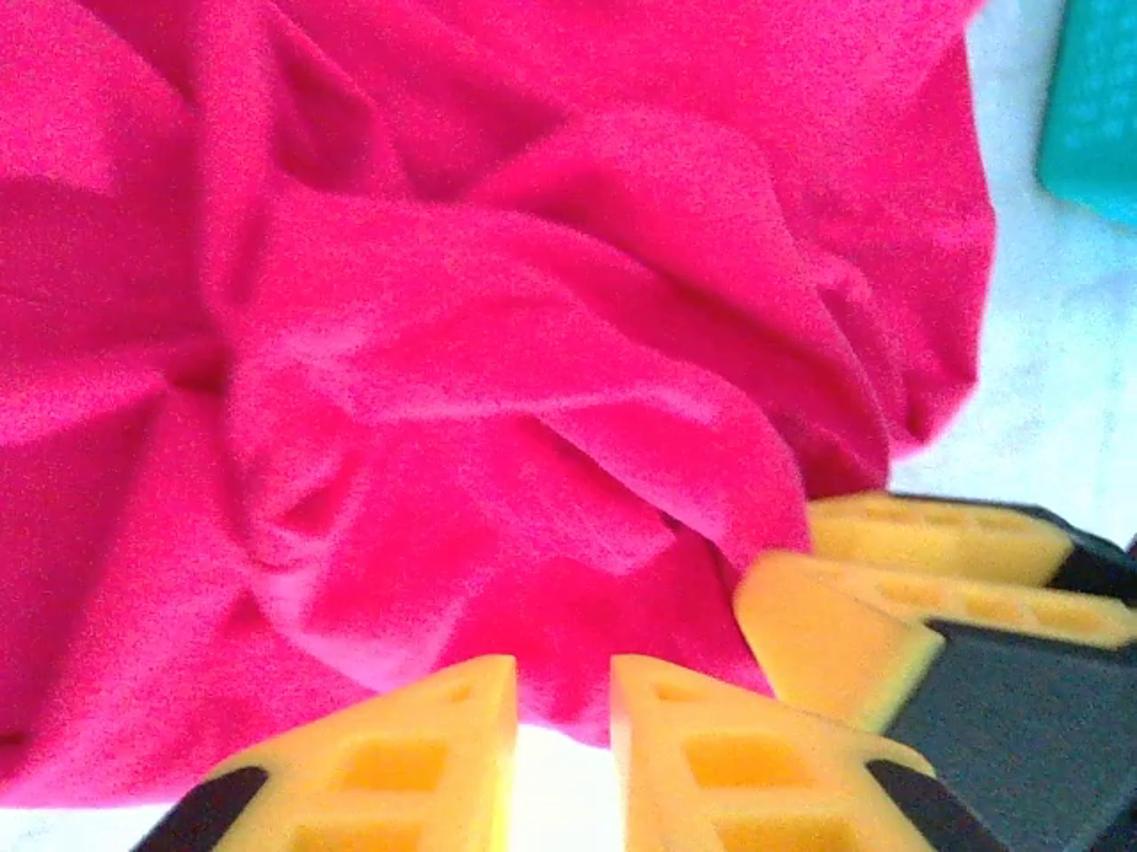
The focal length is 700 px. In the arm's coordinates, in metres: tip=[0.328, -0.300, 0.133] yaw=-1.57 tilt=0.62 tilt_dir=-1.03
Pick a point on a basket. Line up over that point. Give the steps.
Basket: pixel (1102, 107)
Where the gripper would land: (393, 549)
Offset right in the image ≈ 0.307 m
Offset up in the image ≈ 0.134 m
Image right, in the arm's axes = (cos(yaw), sin(yaw)) = (cos(-1.57), sin(-1.57)) = (0.001, -1.000)
Image up, in the arm's axes = (-sin(yaw), cos(yaw)) = (1.000, 0.001)
Move = offset right · image right + offset up · image up = 0.307 · (0.001, -1.000) + 0.134 · (1.000, 0.001) = (0.134, -0.307) m
Target = tip + move = (0.328, -0.300) + (0.134, -0.307) = (0.462, -0.607) m
Distance to move = √(0.134² + (-0.307)²) = 0.335 m
Lined up before moving (within 0.02 m)? 0.335 ≥ 0.02, so no
